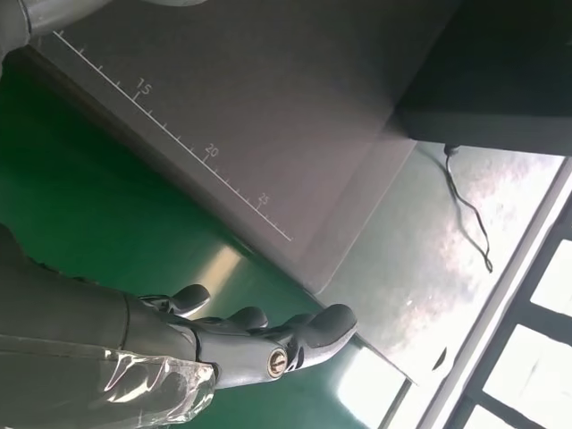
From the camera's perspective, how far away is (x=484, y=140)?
0.274m

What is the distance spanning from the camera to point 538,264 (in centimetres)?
266.3

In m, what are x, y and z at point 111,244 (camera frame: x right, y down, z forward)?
(-0.126, 0.022, 0.266)

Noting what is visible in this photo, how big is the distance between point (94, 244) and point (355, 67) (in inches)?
8.51

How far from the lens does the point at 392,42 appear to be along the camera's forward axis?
28.0cm

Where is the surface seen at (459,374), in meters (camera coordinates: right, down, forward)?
(1.007, 0.932, 2.316)

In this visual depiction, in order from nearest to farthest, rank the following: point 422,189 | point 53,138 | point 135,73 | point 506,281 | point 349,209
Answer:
point 135,73, point 53,138, point 349,209, point 422,189, point 506,281

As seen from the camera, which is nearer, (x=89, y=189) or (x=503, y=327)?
(x=89, y=189)

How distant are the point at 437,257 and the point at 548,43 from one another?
268mm

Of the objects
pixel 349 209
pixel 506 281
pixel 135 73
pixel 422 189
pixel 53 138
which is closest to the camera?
pixel 135 73

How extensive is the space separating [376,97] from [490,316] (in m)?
2.538

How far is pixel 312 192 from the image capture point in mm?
264

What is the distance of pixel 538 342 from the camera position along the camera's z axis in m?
2.470

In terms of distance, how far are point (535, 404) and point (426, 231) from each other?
2.537 m

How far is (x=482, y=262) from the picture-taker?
55.1 cm

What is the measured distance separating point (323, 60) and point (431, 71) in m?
0.102

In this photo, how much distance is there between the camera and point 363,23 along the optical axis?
25.7cm

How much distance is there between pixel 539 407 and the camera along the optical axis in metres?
2.324

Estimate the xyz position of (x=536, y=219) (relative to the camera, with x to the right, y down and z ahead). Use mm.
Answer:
(1656, 35, 2699)

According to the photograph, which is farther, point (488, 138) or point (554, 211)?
point (554, 211)

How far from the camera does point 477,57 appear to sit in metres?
0.282

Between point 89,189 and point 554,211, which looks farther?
point 554,211
